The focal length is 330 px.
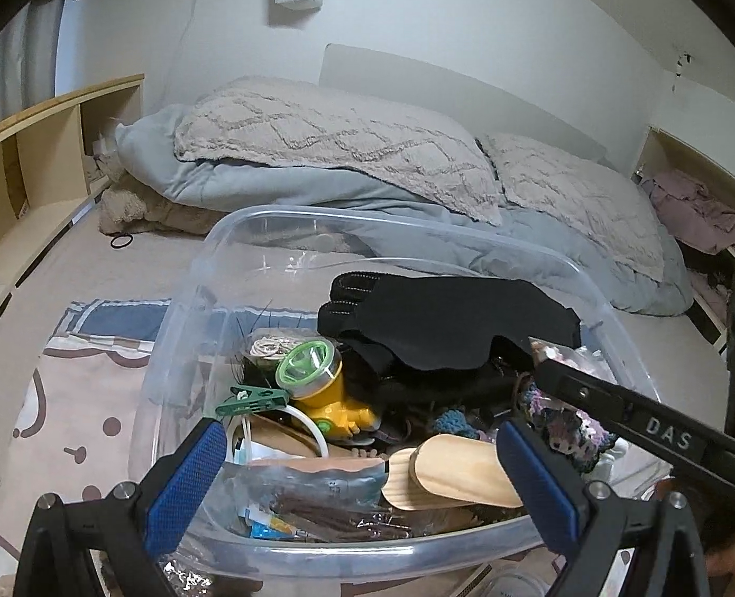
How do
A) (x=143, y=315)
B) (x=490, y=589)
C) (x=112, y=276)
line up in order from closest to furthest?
(x=490, y=589), (x=143, y=315), (x=112, y=276)

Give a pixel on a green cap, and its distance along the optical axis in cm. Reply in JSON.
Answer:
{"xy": [321, 383], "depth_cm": 21.3}

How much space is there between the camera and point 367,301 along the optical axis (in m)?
0.25

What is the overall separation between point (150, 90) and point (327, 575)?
116.7cm

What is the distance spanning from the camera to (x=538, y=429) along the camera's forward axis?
213 millimetres

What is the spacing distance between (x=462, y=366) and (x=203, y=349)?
0.581ft

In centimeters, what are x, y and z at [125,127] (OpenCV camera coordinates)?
(-41.7, -31.6, 39.3)

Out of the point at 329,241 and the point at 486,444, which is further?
the point at 329,241

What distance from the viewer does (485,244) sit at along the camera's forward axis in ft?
1.00

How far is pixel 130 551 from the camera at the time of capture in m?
0.04

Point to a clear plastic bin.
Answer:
(308,553)

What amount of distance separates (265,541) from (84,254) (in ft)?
2.10

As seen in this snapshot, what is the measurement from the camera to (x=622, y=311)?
720 millimetres

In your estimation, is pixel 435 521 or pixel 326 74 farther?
pixel 326 74

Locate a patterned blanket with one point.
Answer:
(71, 389)

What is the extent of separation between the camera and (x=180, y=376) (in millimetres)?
151

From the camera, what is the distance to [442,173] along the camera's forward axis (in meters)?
0.61

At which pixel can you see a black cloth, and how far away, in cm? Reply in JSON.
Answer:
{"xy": [446, 314], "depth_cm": 25.5}

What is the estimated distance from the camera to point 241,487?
6.05 inches

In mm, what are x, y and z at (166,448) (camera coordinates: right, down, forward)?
(-93, 67, 117)

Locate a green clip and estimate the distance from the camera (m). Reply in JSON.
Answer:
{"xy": [251, 396], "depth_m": 0.209}

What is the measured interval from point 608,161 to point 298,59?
49.86 inches
